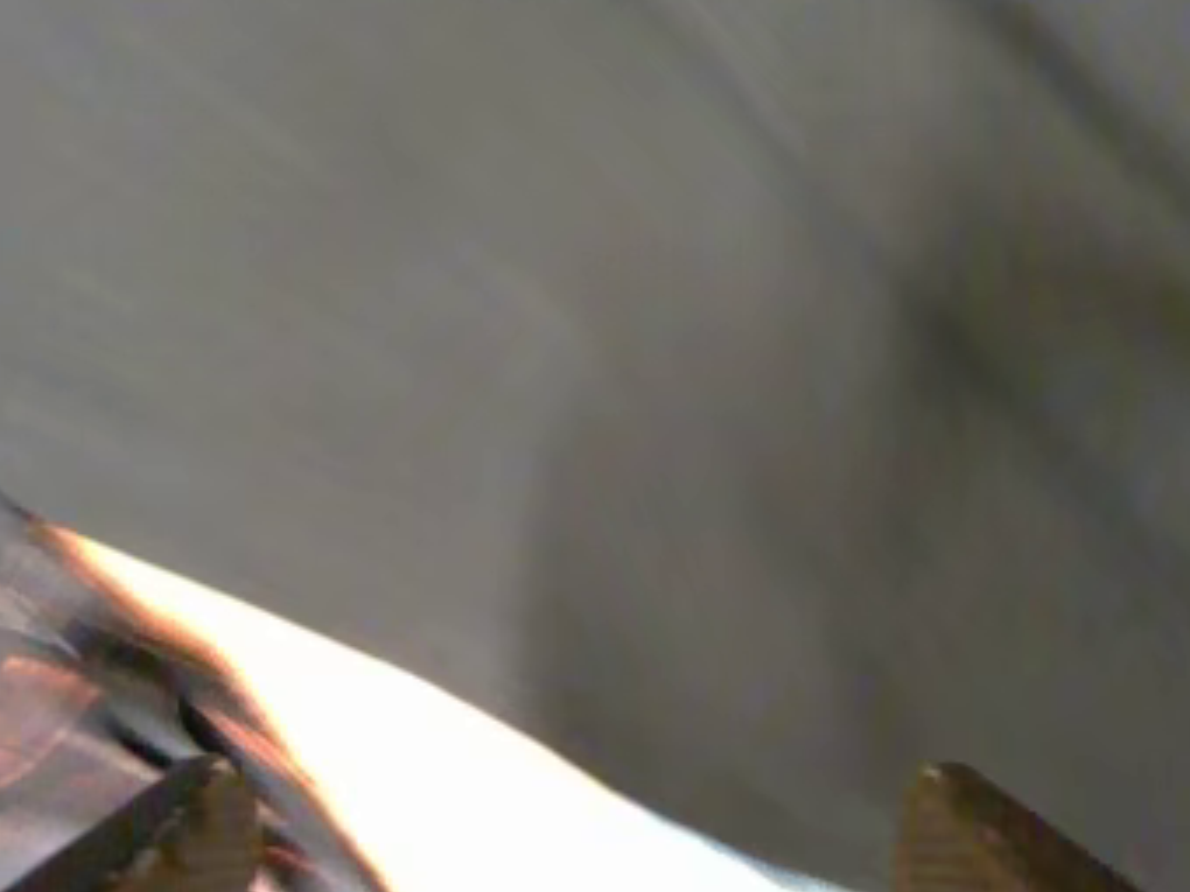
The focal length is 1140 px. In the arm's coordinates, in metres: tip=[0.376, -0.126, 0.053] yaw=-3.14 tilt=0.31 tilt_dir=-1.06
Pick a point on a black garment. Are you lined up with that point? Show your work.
Black garment: pixel (841, 264)
Going straight down, the gripper lands at: (636, 606)
Offset right in the image ≈ 0.024 m
Offset up in the image ≈ 0.045 m
Image right, in the arm's axes = (cos(yaw), sin(yaw)) = (cos(-3.14), sin(-3.14)) = (-1.000, -0.002)
Image up, in the arm's axes = (-sin(yaw), cos(yaw)) = (0.002, -1.000)
Move = offset right × image right + offset up × image up = 0.024 × (-1.000, -0.002) + 0.045 × (0.002, -1.000) = (-0.024, -0.045) m
Target = tip + move = (0.376, -0.126) + (-0.024, -0.045) = (0.352, -0.171) m
Length of the move = √((-0.024)² + (-0.045)²) = 0.051 m
Lined up (within 0.02 m)? 0.051 ≥ 0.02, so no
